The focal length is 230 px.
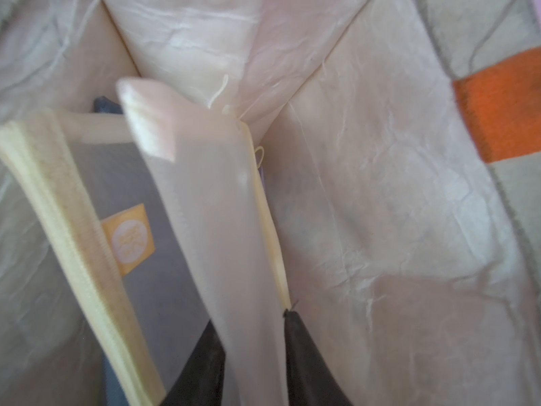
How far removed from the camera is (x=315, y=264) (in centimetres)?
22.0

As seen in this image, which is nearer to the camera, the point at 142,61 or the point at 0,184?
the point at 0,184

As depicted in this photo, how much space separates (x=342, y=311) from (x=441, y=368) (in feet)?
0.244

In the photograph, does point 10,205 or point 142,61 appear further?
point 142,61

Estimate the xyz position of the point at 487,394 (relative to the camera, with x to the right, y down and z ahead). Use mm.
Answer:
(100, 83, 115)

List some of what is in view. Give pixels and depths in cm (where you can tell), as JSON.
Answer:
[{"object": "grey pouch", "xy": [150, 252]}, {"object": "bag", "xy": [389, 211], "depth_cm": 15.6}]

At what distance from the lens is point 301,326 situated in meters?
0.086

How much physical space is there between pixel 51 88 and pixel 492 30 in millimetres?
163

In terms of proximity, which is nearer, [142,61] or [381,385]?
[142,61]

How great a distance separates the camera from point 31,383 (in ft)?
0.337

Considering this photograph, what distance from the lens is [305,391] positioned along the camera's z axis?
0.208ft

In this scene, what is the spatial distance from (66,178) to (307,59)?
13.1 cm

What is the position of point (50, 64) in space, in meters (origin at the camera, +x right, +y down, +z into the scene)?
(-0.070, -0.041, 0.066)

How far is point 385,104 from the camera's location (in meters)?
0.128

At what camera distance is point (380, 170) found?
0.486 feet

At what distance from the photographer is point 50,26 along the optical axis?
0.204ft

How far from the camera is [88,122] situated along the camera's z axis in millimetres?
73

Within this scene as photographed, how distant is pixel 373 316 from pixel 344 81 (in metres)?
0.154
